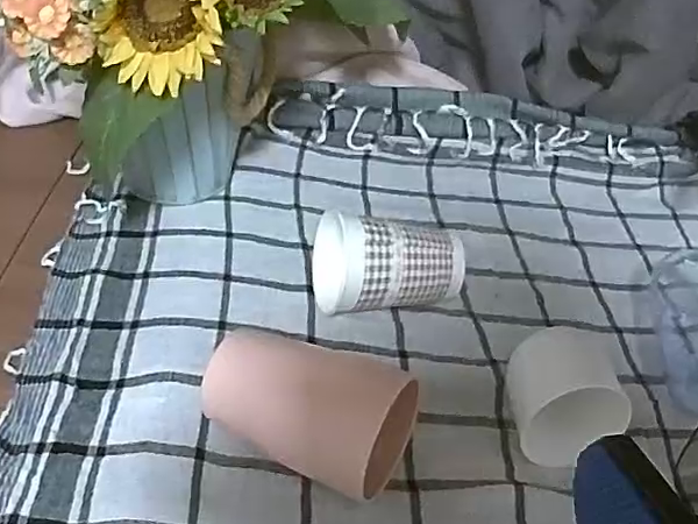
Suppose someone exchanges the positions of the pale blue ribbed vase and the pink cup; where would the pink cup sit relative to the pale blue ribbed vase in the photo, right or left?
Left.
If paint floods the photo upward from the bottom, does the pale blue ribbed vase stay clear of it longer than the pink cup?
Yes.
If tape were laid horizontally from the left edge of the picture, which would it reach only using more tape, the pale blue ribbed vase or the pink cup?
The pink cup.
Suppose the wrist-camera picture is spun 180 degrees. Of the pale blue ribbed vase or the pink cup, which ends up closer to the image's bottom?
The pale blue ribbed vase.
